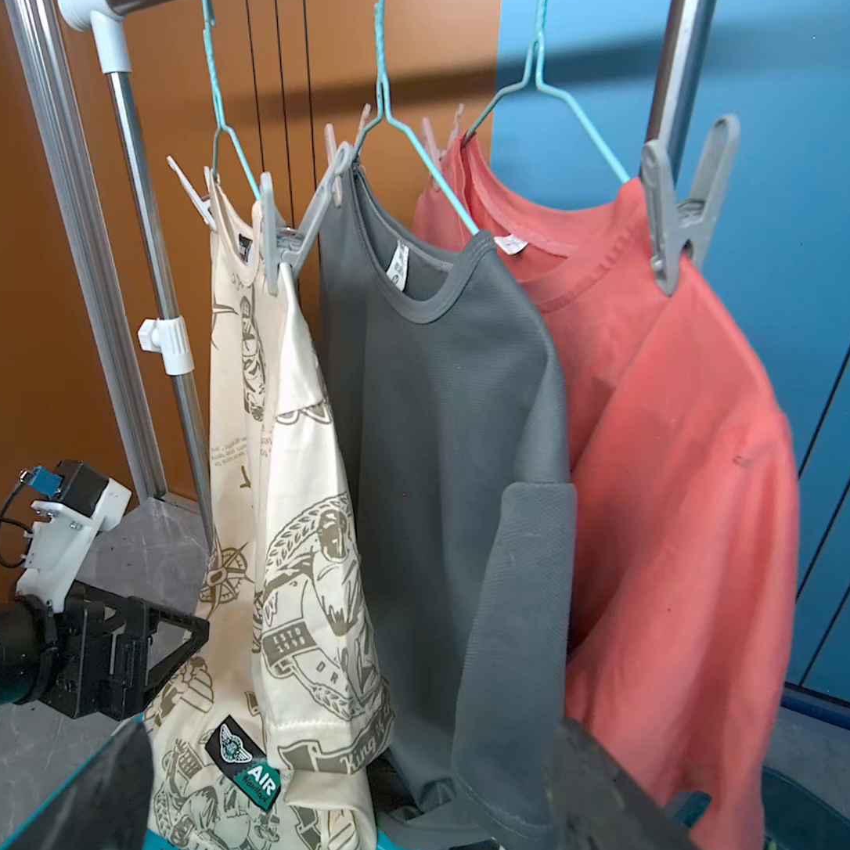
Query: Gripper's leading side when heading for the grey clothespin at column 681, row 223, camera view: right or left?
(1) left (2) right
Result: 2
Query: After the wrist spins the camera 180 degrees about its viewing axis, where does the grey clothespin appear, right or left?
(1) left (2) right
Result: 1
